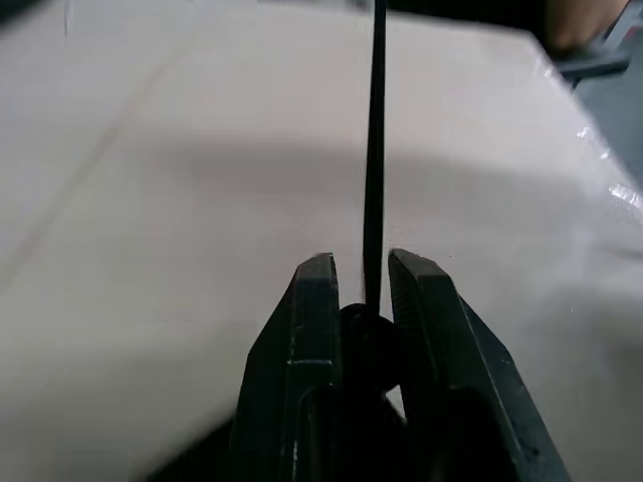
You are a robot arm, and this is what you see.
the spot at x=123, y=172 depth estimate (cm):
24.6
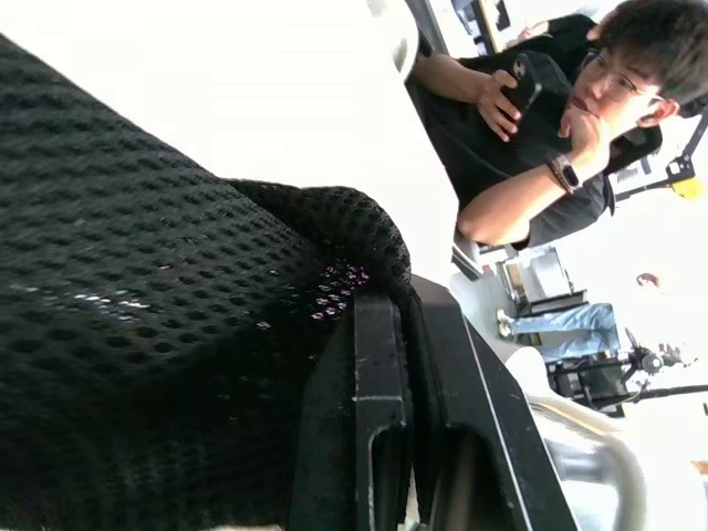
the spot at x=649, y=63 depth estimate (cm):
71.1
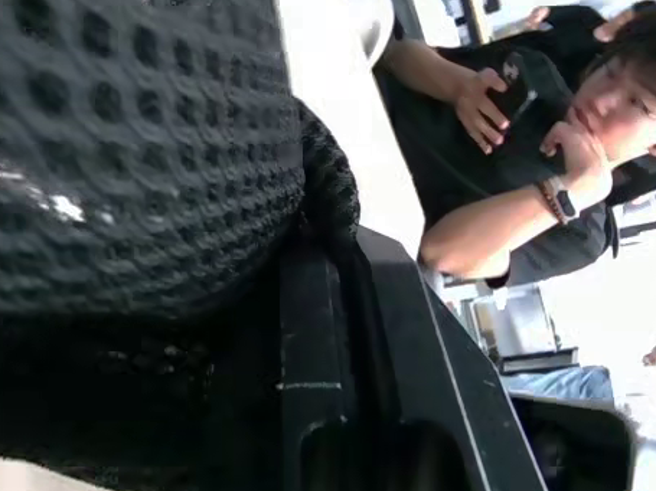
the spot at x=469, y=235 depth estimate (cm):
87.4
